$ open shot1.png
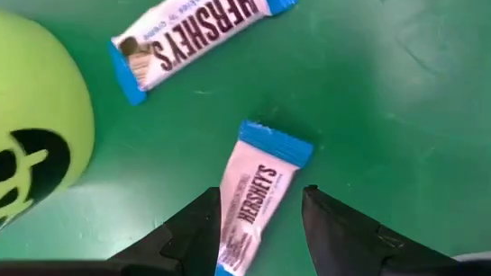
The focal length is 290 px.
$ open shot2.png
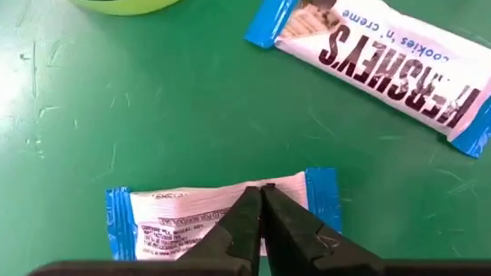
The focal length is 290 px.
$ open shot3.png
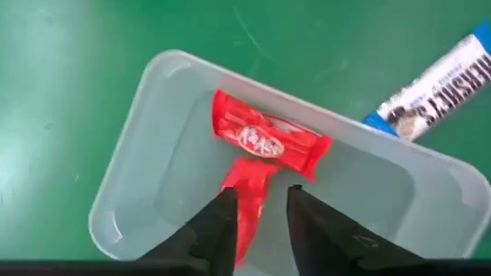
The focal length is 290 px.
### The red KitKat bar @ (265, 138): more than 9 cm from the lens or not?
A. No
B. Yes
B

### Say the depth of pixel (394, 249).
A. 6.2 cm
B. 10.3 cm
A

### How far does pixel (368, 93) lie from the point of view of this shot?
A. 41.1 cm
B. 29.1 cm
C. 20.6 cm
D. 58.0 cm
C

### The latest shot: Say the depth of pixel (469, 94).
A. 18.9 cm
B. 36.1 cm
A

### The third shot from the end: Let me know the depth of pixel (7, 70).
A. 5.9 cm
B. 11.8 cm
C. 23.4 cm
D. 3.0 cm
B

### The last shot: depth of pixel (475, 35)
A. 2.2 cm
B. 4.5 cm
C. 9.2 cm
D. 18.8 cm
D

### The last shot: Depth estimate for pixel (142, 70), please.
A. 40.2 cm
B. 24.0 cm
B

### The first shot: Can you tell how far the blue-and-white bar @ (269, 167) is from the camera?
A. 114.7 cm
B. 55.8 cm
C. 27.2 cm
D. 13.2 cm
D

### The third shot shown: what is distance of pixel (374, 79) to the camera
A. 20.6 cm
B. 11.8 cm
A

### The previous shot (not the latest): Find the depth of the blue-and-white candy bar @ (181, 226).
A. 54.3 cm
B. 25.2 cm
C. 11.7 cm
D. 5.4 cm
C

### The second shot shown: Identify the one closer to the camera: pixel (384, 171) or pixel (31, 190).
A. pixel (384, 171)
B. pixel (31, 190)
A

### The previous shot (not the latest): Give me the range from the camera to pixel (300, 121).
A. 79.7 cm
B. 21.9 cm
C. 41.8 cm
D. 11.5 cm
D

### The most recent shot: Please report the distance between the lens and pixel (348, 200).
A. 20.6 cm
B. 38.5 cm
A

